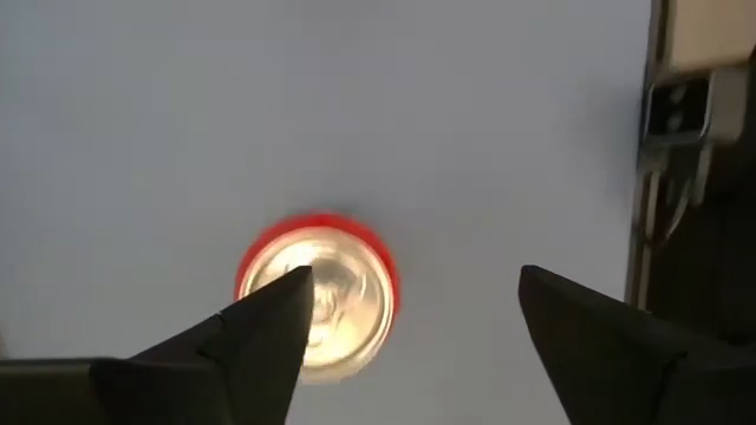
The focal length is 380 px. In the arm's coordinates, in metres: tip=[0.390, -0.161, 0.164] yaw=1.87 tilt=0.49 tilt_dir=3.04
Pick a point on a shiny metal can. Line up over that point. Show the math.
Shiny metal can: at (321, 241)
Where the gripper would land: (381, 273)
Gap right in the image ≈ -0.025 m
Gap up in the image ≈ 0.013 m
Image right, in the arm's axes = (cos(yaw), sin(yaw)) = (cos(1.87), sin(1.87)) = (-0.295, 0.956)
Image up, in the arm's axes = (-sin(yaw), cos(yaw)) = (-0.956, -0.295)
Move = gap right * image right + gap up * image up = -0.025 * (-0.295, 0.956) + 0.013 * (-0.956, -0.295) = (-0.005, -0.028) m
New position = tip + move = (0.390, -0.161) + (-0.005, -0.028) = (0.385, -0.189) m
Distance to move = sqrt((-0.005)^2 + (-0.028)^2) = 0.028 m
Lined up to begin with (within 0.02 m)? 0.028 >= 0.02, so no
